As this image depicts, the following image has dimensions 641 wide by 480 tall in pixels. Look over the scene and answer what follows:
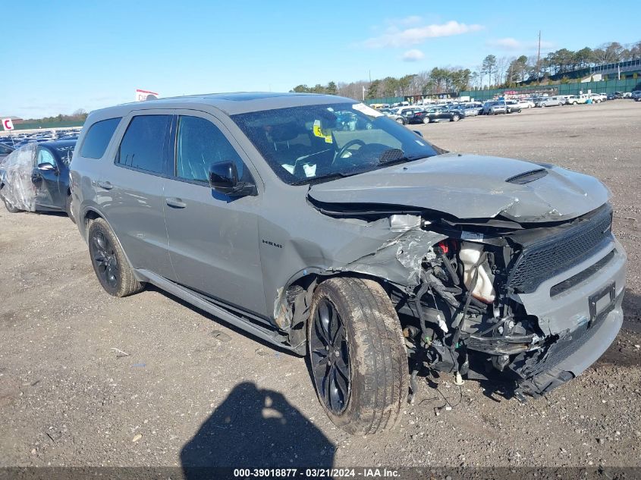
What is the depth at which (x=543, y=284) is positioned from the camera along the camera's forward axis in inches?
103

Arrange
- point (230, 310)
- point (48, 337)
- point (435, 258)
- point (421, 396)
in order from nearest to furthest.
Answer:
1. point (435, 258)
2. point (421, 396)
3. point (230, 310)
4. point (48, 337)

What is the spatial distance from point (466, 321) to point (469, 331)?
60 mm

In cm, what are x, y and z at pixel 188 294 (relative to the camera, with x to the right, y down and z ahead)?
(-113, 47, 434)

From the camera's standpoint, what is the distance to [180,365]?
407cm

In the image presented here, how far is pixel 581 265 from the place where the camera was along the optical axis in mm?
2881

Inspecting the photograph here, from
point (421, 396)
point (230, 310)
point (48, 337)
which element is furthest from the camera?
point (48, 337)

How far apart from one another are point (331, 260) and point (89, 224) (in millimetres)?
3752

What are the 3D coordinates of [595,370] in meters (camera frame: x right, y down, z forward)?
(1.88, 0.89, 3.46)

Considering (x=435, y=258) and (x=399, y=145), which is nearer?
(x=435, y=258)

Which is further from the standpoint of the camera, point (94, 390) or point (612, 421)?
point (94, 390)

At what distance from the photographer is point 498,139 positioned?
21.2 metres

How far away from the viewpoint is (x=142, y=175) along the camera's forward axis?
4.47 m

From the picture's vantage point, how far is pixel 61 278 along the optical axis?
6473 mm

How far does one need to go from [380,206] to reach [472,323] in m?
0.81

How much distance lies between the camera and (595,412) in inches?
120

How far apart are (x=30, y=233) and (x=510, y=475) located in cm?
947

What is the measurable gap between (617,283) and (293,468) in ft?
7.36

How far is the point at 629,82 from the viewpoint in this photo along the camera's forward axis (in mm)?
76500

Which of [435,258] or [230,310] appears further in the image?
[230,310]

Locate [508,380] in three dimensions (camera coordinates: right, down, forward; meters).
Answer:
(1.26, 0.94, 3.38)

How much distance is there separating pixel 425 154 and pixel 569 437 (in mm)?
2225

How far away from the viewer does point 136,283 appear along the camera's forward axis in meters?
5.39
